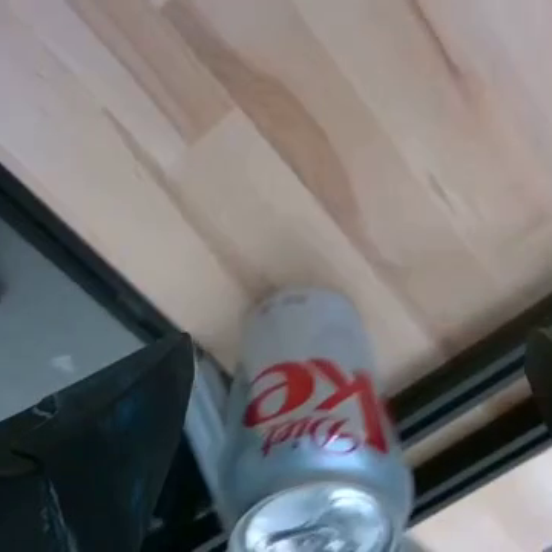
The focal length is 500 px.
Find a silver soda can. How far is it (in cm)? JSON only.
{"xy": [304, 422], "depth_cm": 15.8}
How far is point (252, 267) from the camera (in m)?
0.244
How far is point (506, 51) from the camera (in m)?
0.211
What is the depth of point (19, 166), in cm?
21.6
